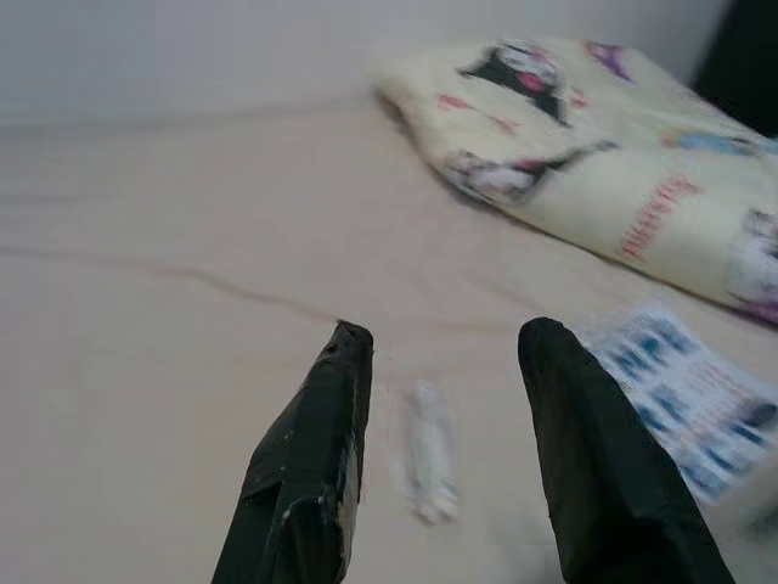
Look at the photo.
The small white wrapper, length end to end, in millimeters? 142 mm
Do you know how wide the small white wrapper is, in millimeters? 46 mm
What's the depth to the small white wrapper, in millimeters? 471 mm
